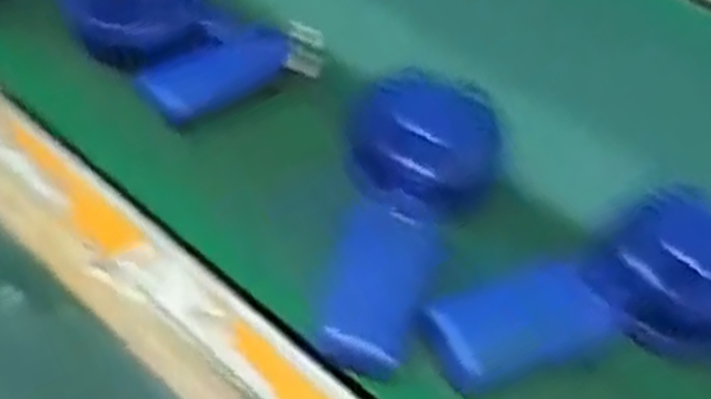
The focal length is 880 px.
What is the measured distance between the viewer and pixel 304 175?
1.953ft

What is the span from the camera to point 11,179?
45.0cm

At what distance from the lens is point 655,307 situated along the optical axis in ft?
1.487

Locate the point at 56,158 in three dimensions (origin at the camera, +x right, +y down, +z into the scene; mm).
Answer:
(-162, -22, 459)

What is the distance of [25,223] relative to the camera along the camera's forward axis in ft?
1.438

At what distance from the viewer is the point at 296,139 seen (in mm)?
589

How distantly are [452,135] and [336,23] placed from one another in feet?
0.997

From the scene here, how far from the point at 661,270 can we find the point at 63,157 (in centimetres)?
31.4

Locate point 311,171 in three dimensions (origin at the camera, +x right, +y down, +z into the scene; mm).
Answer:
(-30, -19, 591)

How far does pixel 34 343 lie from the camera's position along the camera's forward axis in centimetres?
39.8

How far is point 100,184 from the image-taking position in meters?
0.453

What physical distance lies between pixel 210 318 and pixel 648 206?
0.230 m

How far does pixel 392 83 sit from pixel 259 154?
0.449ft

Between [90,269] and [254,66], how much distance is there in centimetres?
16.2

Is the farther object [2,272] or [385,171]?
[385,171]

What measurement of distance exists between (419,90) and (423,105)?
1.1 cm

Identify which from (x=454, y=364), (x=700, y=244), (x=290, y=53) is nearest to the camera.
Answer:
(x=454, y=364)

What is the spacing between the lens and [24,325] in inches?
15.96

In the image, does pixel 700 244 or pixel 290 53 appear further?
pixel 290 53

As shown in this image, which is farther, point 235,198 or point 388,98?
point 235,198

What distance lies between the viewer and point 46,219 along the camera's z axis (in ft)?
1.449

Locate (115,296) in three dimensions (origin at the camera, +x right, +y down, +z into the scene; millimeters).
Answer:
(-117, 47, 420)

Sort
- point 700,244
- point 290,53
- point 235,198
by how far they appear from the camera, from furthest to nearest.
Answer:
point 235,198, point 290,53, point 700,244
